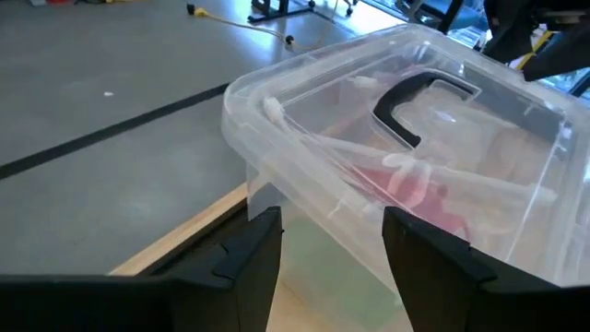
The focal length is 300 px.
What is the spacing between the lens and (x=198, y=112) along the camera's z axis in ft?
5.349

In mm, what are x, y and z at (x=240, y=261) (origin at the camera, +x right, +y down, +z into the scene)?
(-13, 20, 65)

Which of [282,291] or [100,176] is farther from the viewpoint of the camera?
[100,176]

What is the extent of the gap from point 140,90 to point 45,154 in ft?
1.930

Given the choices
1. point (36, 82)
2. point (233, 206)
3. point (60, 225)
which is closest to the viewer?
point (233, 206)

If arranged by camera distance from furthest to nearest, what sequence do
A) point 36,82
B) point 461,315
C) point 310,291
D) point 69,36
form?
point 69,36, point 36,82, point 310,291, point 461,315

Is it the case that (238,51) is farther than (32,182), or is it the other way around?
(238,51)

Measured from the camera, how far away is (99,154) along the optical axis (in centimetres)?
131.2

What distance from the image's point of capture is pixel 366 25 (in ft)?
10.225

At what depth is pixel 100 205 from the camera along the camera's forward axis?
1.149 metres

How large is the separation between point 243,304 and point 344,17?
360.9cm

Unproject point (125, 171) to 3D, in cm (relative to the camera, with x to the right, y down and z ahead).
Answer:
(-73.9, 1.1, 127.5)

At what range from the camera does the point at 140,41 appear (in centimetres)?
203.5

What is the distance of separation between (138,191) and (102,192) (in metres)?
0.132

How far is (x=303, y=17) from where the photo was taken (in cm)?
303.4

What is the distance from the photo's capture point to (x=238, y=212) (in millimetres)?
289

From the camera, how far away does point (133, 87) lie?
1.679 metres

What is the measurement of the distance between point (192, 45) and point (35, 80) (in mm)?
952

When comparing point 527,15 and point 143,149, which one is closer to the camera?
point 527,15

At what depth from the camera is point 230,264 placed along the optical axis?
0.064 meters

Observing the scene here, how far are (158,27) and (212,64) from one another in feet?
2.094

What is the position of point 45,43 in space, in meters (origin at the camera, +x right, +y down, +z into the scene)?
(-1.541, -0.768, 1.803)

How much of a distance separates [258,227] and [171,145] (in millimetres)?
1477
